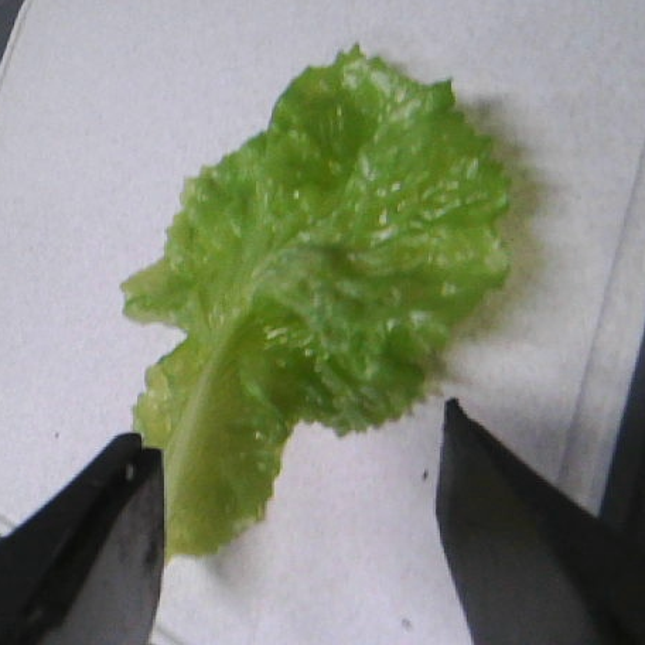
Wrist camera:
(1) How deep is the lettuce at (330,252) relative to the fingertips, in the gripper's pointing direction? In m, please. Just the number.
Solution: 0.082
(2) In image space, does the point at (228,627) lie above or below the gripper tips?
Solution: below
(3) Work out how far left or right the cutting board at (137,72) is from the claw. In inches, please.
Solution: left 2.5
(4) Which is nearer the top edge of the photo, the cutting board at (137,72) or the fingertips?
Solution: the cutting board at (137,72)
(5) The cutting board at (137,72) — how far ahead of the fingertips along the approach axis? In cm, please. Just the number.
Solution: 20.2
